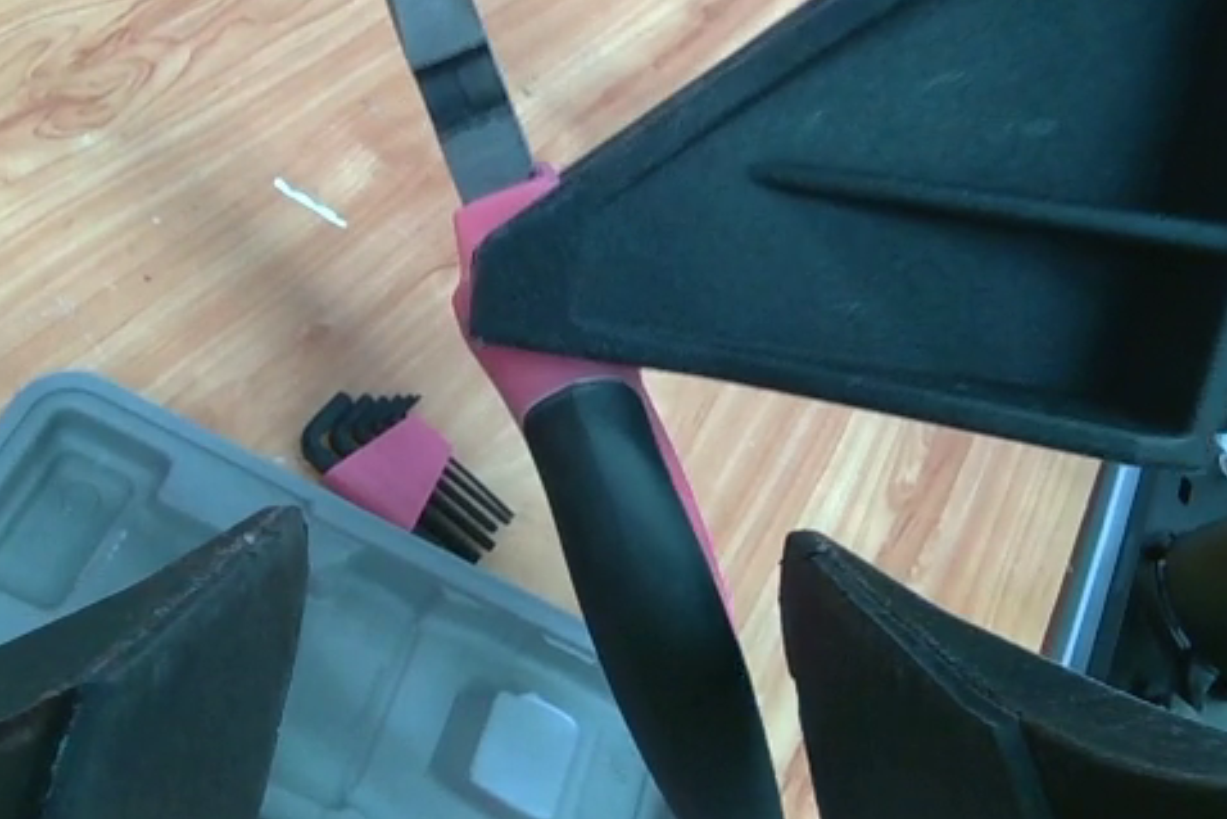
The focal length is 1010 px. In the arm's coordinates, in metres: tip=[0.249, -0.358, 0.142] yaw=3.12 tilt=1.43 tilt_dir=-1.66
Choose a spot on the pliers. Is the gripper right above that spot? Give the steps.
Pliers: pixel (635, 535)
Spot straight below the gripper: (539, 541)
Offset right in the picture ~ 0.002 m
Offset up in the picture ~ -0.009 m
Picture right, in the arm's axes = (cos(yaw), sin(yaw)) = (cos(3.12), sin(3.12)) = (-1.000, 0.022)
Picture up, in the arm's axes = (-sin(yaw), cos(yaw)) = (-0.022, -1.000)
Move = offset right * picture right + offset up * picture up = 0.002 * (-1.000, 0.022) + (-0.009) * (-0.022, -1.000) = (-0.002, 0.009) m
Target = tip + move = (0.249, -0.358) + (-0.002, 0.009) = (0.247, -0.349) m
Distance to move = sqrt((-0.002)**2 + 0.009**2) = 0.009 m
Lined up (within 0.02 m)? 0.009 < 0.02, so yes
